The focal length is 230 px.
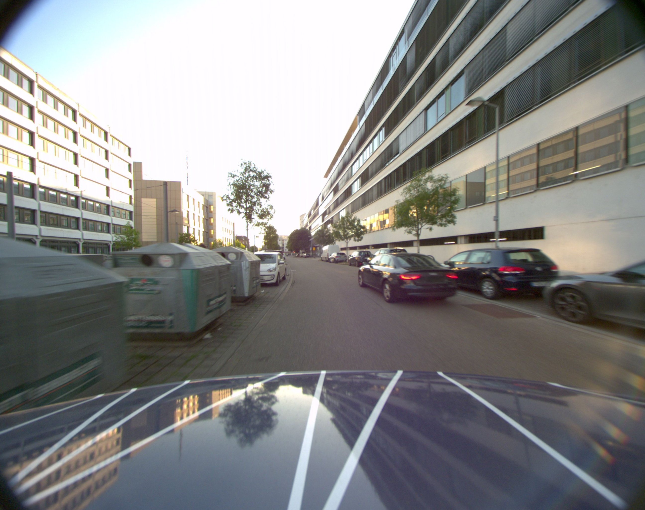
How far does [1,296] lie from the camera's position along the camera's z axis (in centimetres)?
147

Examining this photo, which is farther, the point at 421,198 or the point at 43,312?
the point at 421,198

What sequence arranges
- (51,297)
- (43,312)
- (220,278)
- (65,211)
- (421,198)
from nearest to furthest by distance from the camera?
(43,312) → (51,297) → (220,278) → (421,198) → (65,211)

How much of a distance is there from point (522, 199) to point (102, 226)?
5463cm

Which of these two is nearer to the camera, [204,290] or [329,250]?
[204,290]

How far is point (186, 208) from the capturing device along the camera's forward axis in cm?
6483

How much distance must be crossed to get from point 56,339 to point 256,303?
565cm

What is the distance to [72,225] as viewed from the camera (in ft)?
108

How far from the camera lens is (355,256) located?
21376mm

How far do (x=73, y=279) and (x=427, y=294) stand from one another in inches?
215

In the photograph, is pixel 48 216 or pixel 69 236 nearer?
pixel 48 216

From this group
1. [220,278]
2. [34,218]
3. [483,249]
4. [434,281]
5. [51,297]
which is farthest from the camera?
[34,218]

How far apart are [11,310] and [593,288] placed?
23.9 ft

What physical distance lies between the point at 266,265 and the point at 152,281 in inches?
265

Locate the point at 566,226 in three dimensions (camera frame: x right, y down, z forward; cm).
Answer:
(1019, -128, 948)

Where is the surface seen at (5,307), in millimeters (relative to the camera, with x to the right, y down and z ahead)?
(-2033, 318, 1445)

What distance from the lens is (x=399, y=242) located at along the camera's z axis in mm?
24617

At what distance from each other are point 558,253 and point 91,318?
14488mm

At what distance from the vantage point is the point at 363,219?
114ft

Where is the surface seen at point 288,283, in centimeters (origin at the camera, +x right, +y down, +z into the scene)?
(-178, 133, 1148)

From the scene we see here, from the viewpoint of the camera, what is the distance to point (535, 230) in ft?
36.2

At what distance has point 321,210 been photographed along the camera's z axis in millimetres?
71461

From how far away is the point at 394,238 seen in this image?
2444cm
